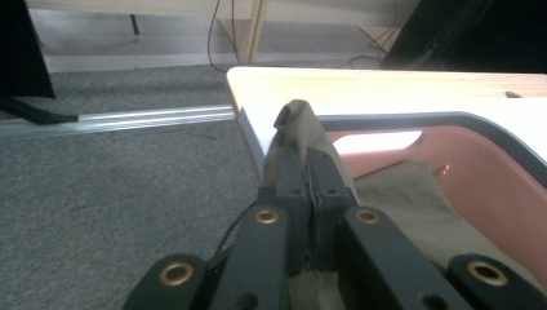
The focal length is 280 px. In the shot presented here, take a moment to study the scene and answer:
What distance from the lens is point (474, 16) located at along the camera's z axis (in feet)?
4.263

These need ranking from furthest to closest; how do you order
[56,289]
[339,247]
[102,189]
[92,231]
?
[102,189] → [92,231] → [56,289] → [339,247]

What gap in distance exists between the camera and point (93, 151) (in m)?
0.945

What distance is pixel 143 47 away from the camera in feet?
4.507

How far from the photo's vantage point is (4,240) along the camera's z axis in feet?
2.378

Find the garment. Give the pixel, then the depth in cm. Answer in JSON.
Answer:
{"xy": [297, 119], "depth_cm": 10.9}

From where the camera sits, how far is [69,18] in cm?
136.8

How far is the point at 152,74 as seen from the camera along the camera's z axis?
1269mm

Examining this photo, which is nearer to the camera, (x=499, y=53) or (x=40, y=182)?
(x=40, y=182)

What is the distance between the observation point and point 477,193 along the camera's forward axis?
22.0 centimetres

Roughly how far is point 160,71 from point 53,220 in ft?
2.533

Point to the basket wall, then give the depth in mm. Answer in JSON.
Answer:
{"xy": [476, 168], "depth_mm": 219}

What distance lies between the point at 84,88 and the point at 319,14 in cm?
118.3

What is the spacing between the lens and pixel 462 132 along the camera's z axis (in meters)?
0.212

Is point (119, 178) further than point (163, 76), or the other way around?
point (163, 76)

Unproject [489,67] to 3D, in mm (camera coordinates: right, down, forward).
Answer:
(1057, -428, 1361)

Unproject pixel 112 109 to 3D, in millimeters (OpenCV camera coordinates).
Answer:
(-627, -179, 1083)

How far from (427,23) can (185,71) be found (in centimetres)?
123.2

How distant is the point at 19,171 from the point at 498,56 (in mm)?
1970
